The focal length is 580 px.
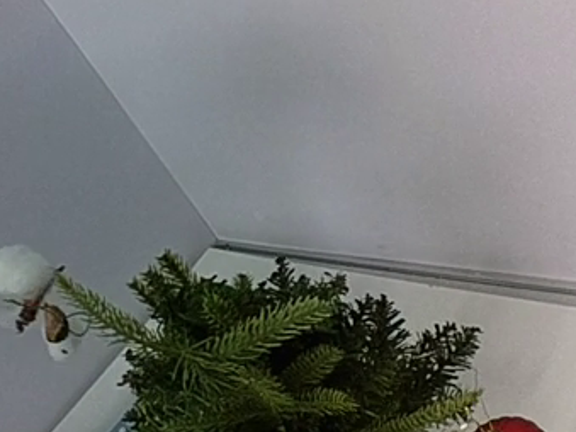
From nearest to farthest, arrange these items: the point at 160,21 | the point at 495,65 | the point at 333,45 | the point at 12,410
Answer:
the point at 495,65, the point at 333,45, the point at 160,21, the point at 12,410

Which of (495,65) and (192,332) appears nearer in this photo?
(192,332)

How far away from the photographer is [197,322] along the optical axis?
0.953ft

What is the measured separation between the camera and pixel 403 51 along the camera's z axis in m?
0.58

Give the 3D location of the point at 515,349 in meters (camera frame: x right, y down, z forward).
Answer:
(0.261, 0.148, 0.621)

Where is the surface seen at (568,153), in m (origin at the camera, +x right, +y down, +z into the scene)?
(0.287, -0.061, 0.550)

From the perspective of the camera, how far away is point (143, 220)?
99.5 centimetres

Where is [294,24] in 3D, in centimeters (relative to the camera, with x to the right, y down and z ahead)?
(1.2, -21.1, 62.8)

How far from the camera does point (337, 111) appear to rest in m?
0.70

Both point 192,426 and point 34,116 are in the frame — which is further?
point 34,116

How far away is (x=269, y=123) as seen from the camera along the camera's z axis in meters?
0.78

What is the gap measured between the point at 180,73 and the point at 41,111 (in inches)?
9.42

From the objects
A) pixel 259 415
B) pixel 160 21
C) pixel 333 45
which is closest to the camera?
pixel 259 415

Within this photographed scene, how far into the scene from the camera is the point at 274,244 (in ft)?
3.30

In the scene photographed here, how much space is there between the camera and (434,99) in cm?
60.1

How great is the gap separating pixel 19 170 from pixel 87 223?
148 mm

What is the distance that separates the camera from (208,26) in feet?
2.29

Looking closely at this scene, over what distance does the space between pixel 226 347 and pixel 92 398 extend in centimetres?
74.4

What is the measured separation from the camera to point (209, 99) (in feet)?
2.67

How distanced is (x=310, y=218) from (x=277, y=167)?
0.10 m

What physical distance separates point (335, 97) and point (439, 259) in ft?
0.88

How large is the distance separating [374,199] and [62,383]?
586mm

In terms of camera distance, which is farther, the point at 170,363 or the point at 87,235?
the point at 87,235
